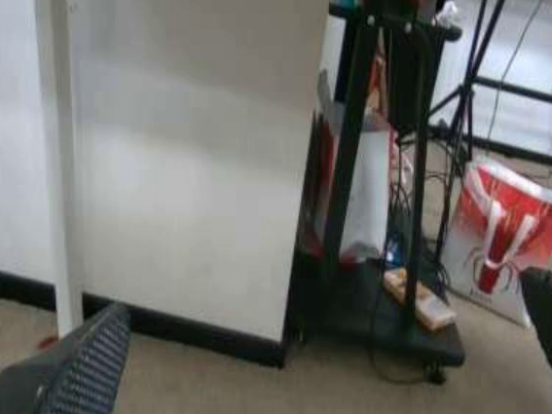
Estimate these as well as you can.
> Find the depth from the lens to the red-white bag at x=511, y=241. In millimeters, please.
Roughly 1259 mm.
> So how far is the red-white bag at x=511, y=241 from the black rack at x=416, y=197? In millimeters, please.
That's roughly 435 mm.
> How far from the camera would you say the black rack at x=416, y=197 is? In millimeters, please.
Somewhere near 999 mm.
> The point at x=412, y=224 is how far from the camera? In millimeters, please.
Its depth is about 1003 mm.
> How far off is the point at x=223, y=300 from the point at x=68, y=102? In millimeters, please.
That's roughly 394 mm.
